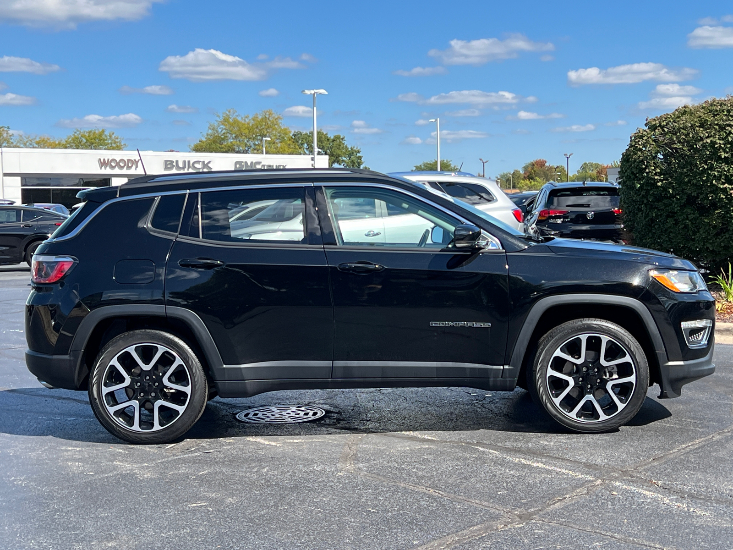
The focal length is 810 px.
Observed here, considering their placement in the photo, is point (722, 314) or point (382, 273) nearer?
point (382, 273)

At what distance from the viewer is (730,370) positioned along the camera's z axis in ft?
24.3

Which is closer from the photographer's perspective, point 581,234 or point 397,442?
point 397,442

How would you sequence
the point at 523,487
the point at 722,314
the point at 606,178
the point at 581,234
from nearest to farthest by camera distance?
the point at 523,487
the point at 722,314
the point at 581,234
the point at 606,178

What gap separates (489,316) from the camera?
16.9 ft

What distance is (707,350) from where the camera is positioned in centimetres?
536

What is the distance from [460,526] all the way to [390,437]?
1.62 meters

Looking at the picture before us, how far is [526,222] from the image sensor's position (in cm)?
1480

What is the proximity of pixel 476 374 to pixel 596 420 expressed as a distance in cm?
87

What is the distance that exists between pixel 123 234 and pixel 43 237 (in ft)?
50.1

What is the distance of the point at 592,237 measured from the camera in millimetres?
14742

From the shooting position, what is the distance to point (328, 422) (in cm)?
582

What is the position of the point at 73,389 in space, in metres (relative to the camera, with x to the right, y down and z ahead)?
(-2.00, 0.78, 5.50)

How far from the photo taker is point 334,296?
5141mm

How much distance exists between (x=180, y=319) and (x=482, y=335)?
195cm

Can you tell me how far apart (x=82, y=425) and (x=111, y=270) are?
4.41 feet

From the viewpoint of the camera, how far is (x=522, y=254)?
17.2 feet

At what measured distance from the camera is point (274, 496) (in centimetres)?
427

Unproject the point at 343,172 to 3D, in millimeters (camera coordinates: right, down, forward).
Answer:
(-152, -688, 5414)

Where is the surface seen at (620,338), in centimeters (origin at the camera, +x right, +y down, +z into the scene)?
(164, 41, 521)

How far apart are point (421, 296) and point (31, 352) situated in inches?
103

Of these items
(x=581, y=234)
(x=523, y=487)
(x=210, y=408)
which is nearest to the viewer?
(x=523, y=487)
